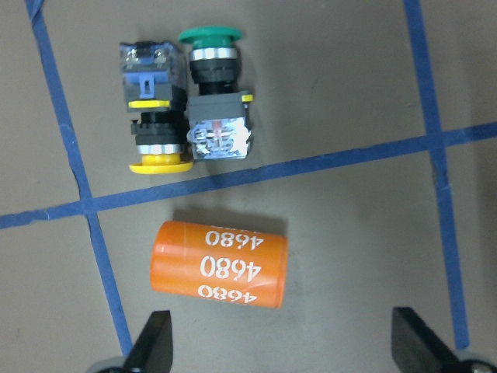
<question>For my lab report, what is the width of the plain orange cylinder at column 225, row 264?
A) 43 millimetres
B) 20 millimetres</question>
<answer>A) 43 millimetres</answer>
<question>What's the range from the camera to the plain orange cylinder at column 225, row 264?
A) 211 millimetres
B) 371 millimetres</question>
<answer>A) 211 millimetres</answer>
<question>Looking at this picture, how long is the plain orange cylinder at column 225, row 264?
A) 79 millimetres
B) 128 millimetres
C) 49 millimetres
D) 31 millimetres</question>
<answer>A) 79 millimetres</answer>
